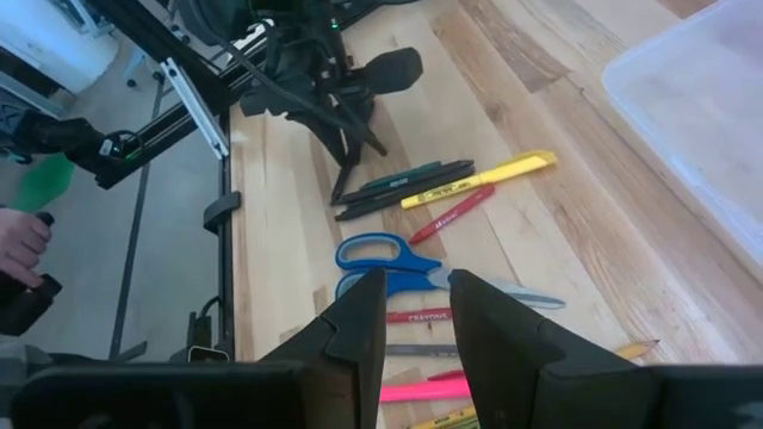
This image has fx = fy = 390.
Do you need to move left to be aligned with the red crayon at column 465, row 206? nope
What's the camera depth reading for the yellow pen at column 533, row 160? About 32.1 centimetres.
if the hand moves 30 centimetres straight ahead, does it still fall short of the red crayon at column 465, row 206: nope
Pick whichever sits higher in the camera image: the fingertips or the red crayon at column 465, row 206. The red crayon at column 465, row 206 is higher in the camera image.
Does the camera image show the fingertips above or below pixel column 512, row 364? The fingertips appear above pixel column 512, row 364 in the camera image.
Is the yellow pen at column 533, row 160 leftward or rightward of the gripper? Going by the photo, right.
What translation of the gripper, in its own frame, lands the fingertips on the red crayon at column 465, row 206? Shift 6.2 centimetres to the right, 5.5 centimetres down and 22.3 centimetres forward.
